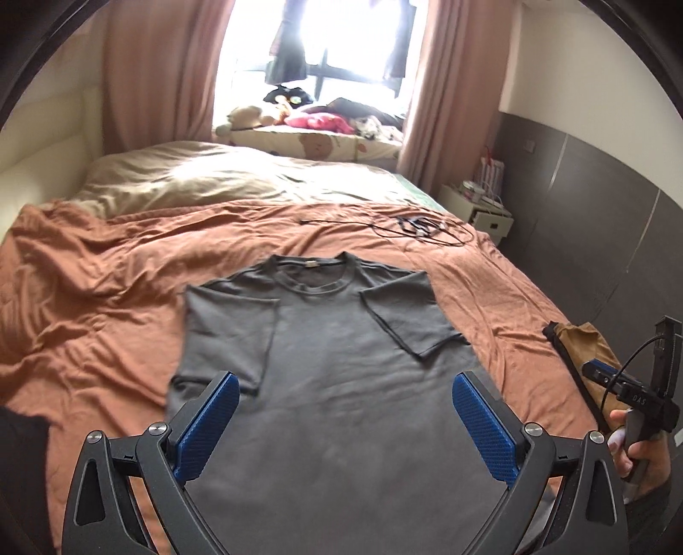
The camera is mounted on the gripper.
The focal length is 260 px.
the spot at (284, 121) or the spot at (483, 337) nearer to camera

The spot at (483, 337).

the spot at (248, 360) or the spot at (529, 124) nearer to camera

The spot at (248, 360).

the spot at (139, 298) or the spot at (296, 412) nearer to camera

The spot at (296, 412).

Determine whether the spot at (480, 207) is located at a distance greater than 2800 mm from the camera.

No.

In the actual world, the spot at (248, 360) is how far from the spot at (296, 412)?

114 mm.

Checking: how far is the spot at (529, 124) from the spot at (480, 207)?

771 mm.

